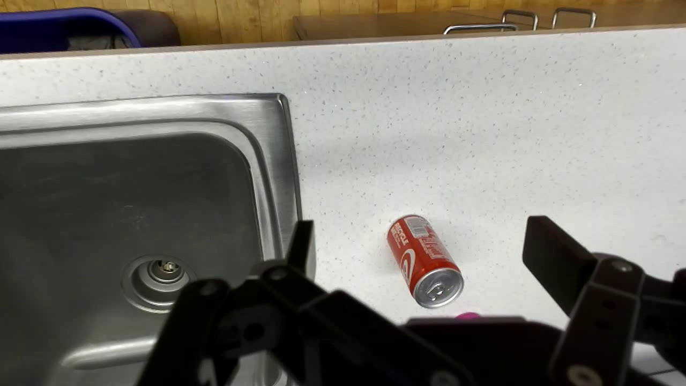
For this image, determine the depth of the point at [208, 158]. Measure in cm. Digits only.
52.6
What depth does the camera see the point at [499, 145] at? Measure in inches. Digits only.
18.0
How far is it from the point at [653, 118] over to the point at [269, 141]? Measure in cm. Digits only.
45.8
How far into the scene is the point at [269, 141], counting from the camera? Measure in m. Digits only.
0.389
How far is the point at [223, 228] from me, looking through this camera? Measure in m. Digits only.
0.581
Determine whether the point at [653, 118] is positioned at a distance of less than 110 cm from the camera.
Yes
